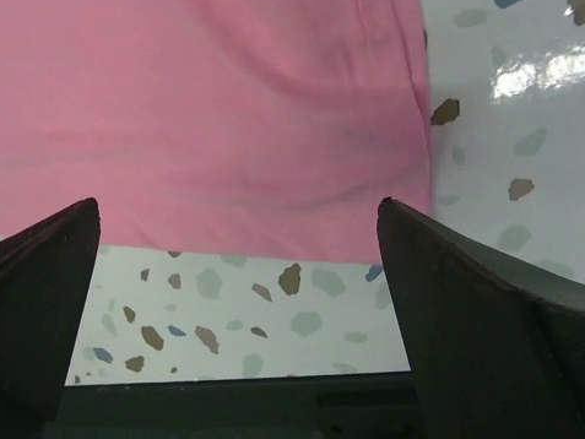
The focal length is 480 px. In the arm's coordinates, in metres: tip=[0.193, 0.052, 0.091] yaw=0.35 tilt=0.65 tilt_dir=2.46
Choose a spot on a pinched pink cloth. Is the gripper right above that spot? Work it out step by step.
Pinched pink cloth: pixel (171, 34)
Spot straight below the gripper: (305, 135)
Error right in the picture ~ -0.068 m
Error up in the picture ~ 0.044 m
Picture right, in the arm's axes = (cos(yaw), sin(yaw)) = (cos(0.35), sin(0.35)) = (0.939, 0.343)
Picture up, in the arm's axes = (-sin(yaw), cos(yaw)) = (-0.343, 0.939)
Move = error right * picture right + error up * picture up = -0.068 * (0.939, 0.343) + 0.044 * (-0.343, 0.939) = (-0.079, 0.018) m
Goal = tip + move = (0.193, 0.052) + (-0.079, 0.018) = (0.114, 0.070) m
Distance to move = sqrt((-0.079)**2 + 0.018**2) = 0.081 m
Lined up (within 0.02 m)? 0.081 >= 0.02, so no
